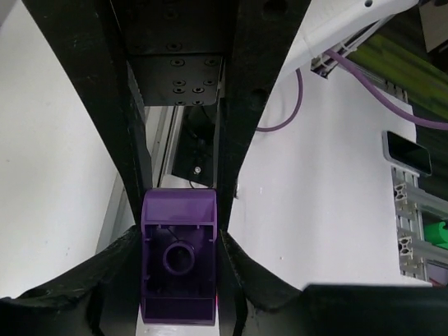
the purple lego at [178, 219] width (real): 2 cm
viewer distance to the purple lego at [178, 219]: 14 cm
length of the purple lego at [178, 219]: 6 cm
